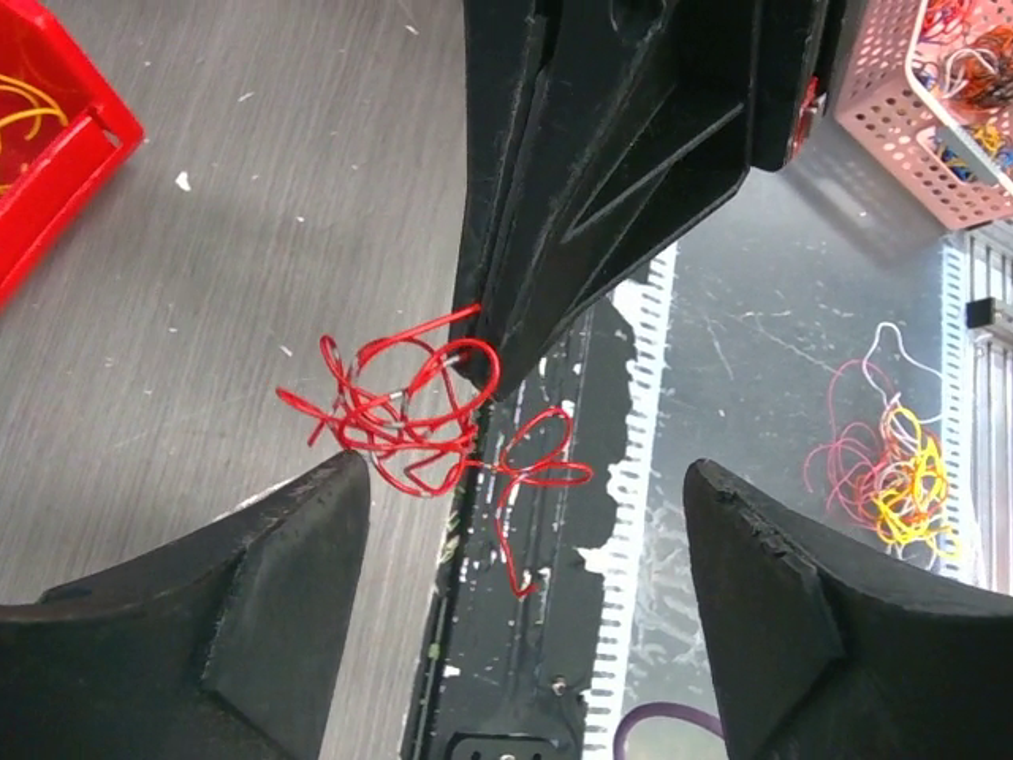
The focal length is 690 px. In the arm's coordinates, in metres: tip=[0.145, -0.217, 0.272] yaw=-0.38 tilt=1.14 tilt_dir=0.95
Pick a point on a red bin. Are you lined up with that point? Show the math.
Red bin: pixel (22, 190)
Where the gripper would land if lowered straight down: (316, 503)
Error right in the picture ~ -0.142 m
Error up in the picture ~ 0.131 m
Picture right, in the arm's axes = (cos(yaw), sin(yaw)) = (cos(-0.38), sin(-0.38)) = (0.929, -0.371)
Picture up, in the arm's axes = (-sin(yaw), cos(yaw)) = (0.371, 0.929)
Move = error right * picture right + error up * picture up = -0.142 * (0.929, -0.371) + 0.131 * (0.371, 0.929) = (-0.083, 0.174) m
Target = tip + move = (0.145, -0.217) + (-0.083, 0.174) = (0.062, -0.043) m
Length of the move = sqrt((-0.083)**2 + 0.174**2) = 0.193 m
Lined up (within 0.02 m)? 0.193 >= 0.02, so no
